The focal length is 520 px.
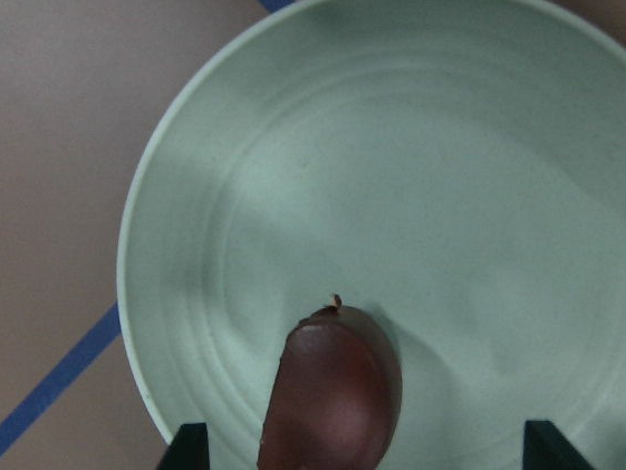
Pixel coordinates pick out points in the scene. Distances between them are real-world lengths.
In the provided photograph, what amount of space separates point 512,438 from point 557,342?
0.039 m

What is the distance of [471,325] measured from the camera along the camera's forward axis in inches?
7.31

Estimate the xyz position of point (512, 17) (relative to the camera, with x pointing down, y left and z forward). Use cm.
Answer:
(-6.8, -6.2, 16.1)

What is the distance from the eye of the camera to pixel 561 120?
0.563ft

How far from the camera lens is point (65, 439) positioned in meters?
0.213

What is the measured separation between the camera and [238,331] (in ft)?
0.643

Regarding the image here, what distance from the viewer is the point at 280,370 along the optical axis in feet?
0.539

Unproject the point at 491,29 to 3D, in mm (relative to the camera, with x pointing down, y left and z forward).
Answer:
(-66, -57, 166)

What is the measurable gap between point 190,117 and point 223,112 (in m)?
0.012

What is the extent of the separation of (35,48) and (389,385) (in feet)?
0.608

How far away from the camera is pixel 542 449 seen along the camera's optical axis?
0.130 metres

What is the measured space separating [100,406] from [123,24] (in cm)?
15.2

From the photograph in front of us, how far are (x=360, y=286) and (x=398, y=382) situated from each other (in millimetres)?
37

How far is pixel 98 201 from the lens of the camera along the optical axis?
20.6cm

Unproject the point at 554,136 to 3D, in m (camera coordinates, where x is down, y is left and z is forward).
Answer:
(-0.033, -0.082, 0.174)

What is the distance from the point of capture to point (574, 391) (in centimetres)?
18.0

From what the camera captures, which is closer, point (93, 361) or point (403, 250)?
point (403, 250)

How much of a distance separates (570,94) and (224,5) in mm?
127

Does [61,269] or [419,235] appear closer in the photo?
[419,235]

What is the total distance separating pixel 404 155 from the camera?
7.29 inches

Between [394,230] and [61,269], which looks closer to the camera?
[394,230]
